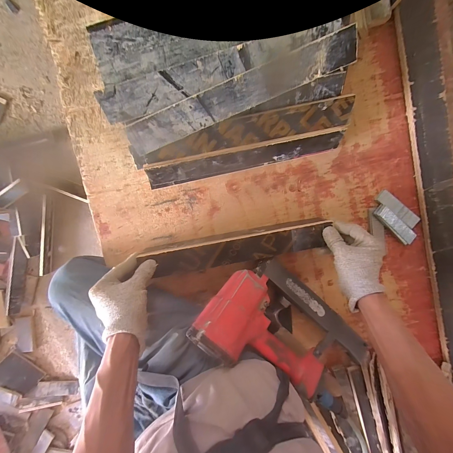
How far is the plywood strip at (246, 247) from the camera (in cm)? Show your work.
Endpoints: (137, 259), (330, 225)
Real span ≈ 37.3 cm
Apparent span = √((330 − 137)² + (259 − 225)²) = 196 px
Focal length ≈ 220 px
Depth = focal length × real span ÷ apparent span = 220 × 37.3 ÷ 196 = 41.9 cm
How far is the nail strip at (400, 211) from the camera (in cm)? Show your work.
Endpoints: (378, 193), (417, 223)
Real span ≈ 10.3 cm
Apparent span = √((417 − 378)² + (223 − 193)²) = 49 px
Depth = focal length × real span ÷ apparent span = 220 × 10.3 ÷ 49 = 46.2 cm
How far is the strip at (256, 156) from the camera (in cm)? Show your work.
Endpoints: (148, 178), (343, 137)
Real span ≈ 37.2 cm
Apparent span = √((343 − 148)² + (178 − 137)²) = 199 px
Depth = focal length × real span ÷ apparent span = 220 × 37.2 ÷ 199 = 41.1 cm
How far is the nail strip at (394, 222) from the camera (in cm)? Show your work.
Endpoints: (376, 207), (413, 241)
Real span ≈ 10.3 cm
Apparent span = √((413 − 376)² + (241 − 207)²) = 50 px
Depth = focal length × real span ÷ apparent span = 220 × 10.3 ÷ 50 = 45.3 cm
